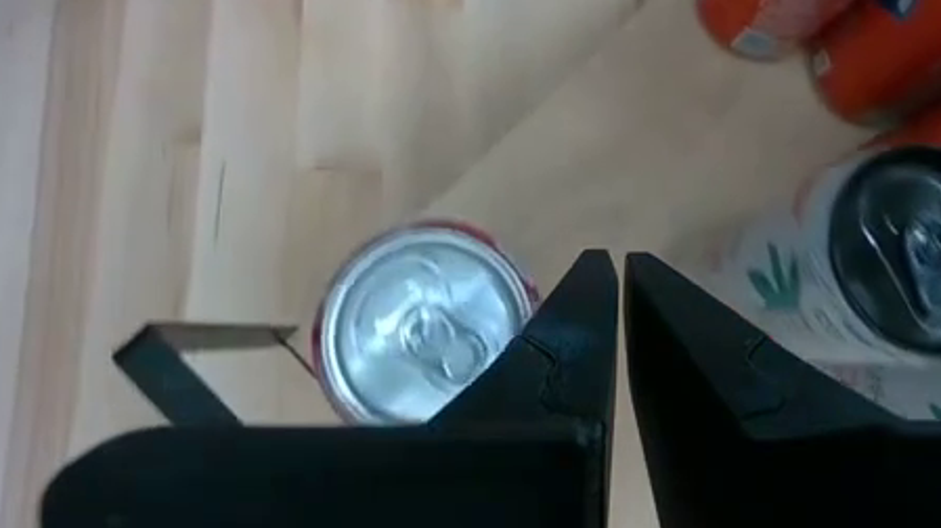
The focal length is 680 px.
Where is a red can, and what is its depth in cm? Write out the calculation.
Pixel: (422, 330)
Edge pixels: (331, 401), (491, 241)
Apparent span = √((491 − 331)² + (401 − 241)²) = 226 px
Actual span ≈ 5.8 cm
Distance from the camera = focal length × actual span / apparent span = 680 × 5.8 / 226 = 17.5 cm
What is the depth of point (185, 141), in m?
0.343
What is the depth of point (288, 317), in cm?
33.0
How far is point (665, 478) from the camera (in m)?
0.081
